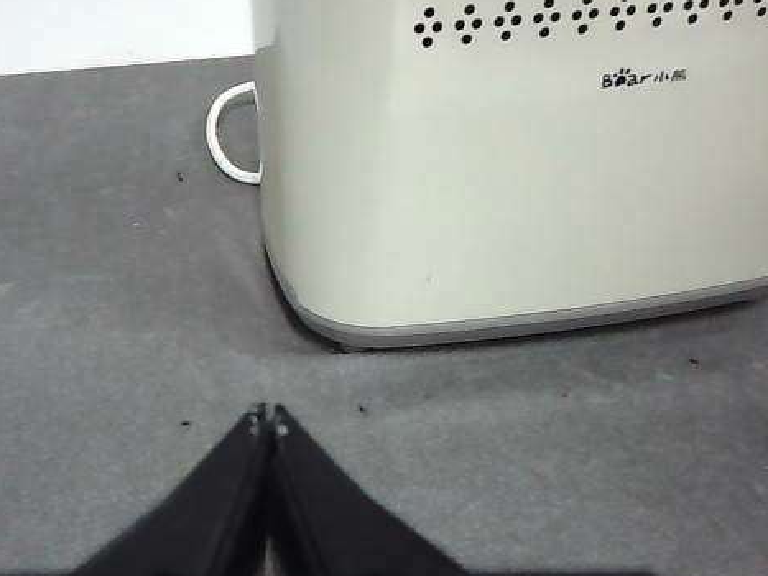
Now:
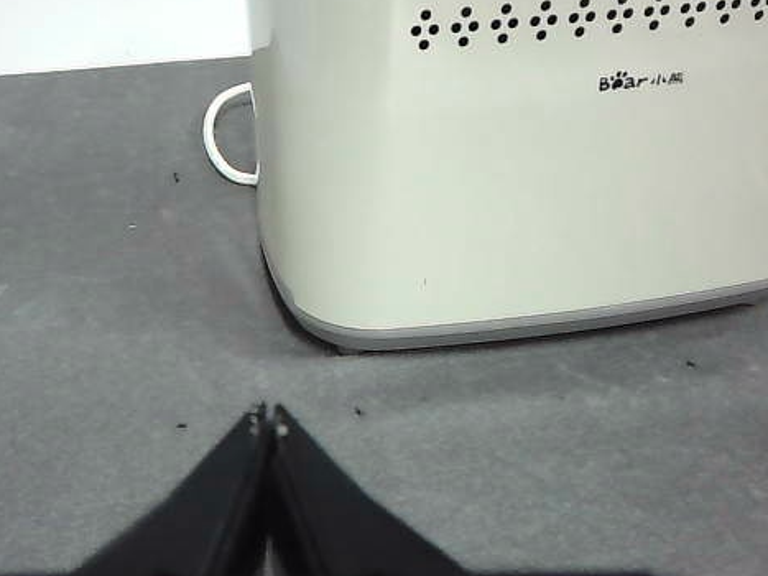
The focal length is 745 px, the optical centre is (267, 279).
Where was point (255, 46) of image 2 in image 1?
[258, 45]
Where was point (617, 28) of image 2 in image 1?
[620, 25]
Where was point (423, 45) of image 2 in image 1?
[426, 42]
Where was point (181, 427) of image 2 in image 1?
[185, 424]
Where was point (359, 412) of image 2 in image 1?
[362, 409]
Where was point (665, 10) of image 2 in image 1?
[668, 7]
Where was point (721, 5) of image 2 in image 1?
[724, 2]
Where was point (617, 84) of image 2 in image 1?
[620, 81]
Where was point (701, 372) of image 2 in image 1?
[703, 370]
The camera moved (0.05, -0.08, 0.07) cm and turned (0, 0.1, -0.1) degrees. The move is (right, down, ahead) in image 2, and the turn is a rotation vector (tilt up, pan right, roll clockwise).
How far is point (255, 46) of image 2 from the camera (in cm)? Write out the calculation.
Same point in image 1: (258, 45)
Lens distortion: small
Without the rotation = (258, 45) rotated by (0, -0.1, 0.1) degrees = (257, 45)
Disparity in x = 257 - 255 = 2 px, too small to triangulate
Estimated depth ~ 30.8 cm
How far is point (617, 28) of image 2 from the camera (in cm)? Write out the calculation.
Same point in image 1: (620, 25)
Lens distortion: small
Without the rotation = (620, 25) rotated by (0, -0.1, 0.1) degrees = (619, 26)
Disparity in x = 619 - 617 = 2 px, too small to triangulate
Estimated depth ~ 25.4 cm
